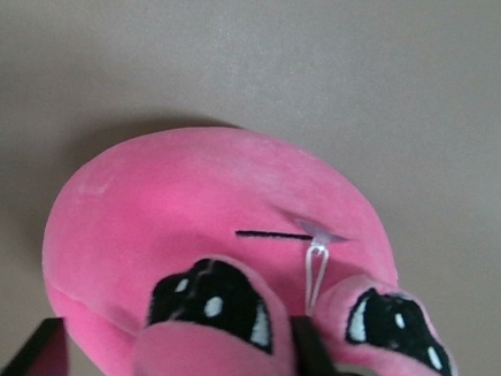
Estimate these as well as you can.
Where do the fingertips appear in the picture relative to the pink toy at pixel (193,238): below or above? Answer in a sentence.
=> In the picture, the fingertips are below the pink toy at pixel (193,238).
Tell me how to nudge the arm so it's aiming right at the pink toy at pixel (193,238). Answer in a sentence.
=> The alignment correction needed for the pink toy at pixel (193,238) in the gripper's frame is 0.2in right and 1.3in up.
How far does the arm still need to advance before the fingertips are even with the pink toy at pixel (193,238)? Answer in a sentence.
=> The axial distance from the jaws to the pink toy at pixel (193,238) is 0.2in.
